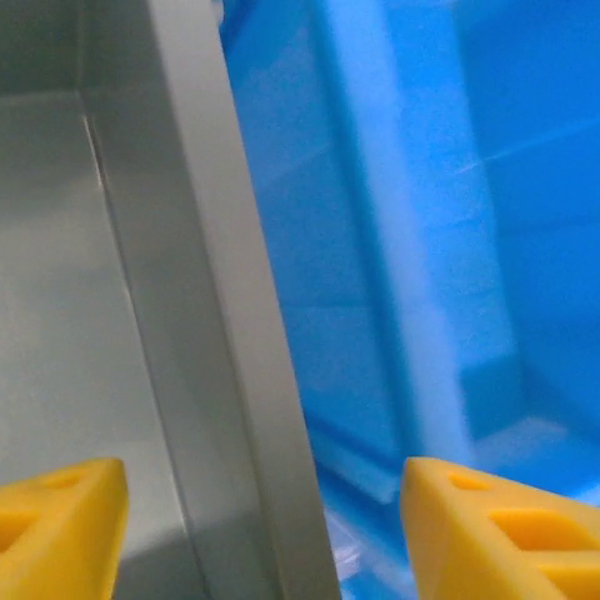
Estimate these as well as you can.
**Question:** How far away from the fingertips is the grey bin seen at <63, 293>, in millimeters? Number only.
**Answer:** 110

